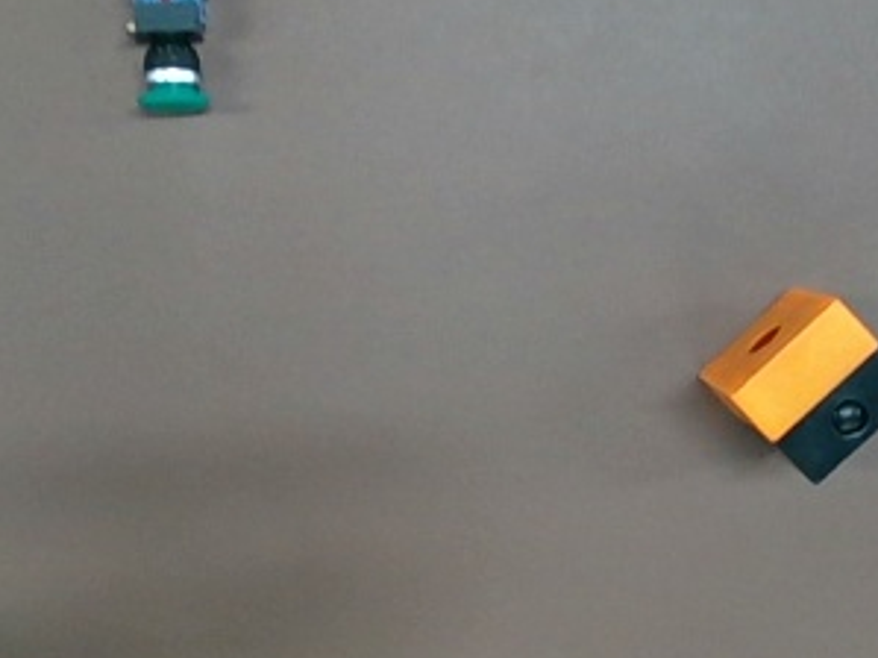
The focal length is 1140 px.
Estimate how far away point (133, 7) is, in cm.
58.8
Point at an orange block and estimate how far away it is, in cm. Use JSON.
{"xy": [806, 342], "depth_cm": 56.2}
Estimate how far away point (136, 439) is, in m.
0.651
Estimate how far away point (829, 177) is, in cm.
62.5
